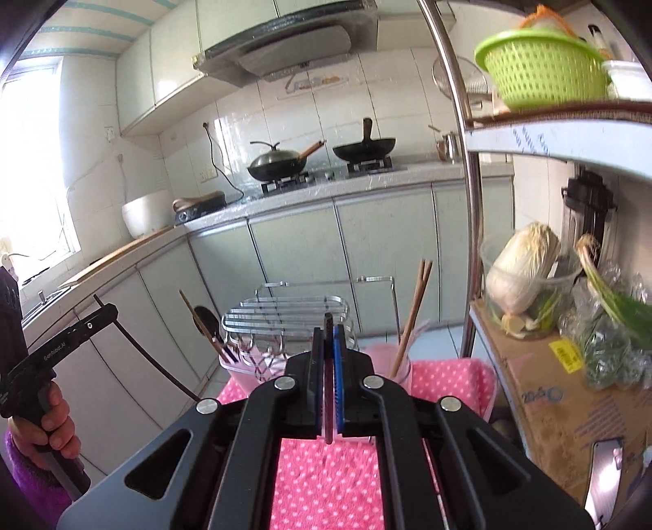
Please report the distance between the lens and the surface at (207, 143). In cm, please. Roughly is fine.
About 147 centimetres from the camera.
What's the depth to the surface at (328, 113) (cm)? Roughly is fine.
Somewhere near 130 centimetres.
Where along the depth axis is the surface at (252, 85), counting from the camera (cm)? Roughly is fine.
I'd say 126 centimetres.
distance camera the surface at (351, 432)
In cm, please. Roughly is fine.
Maybe 7 centimetres.
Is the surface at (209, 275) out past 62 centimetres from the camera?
yes
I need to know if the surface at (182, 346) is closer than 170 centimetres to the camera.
yes
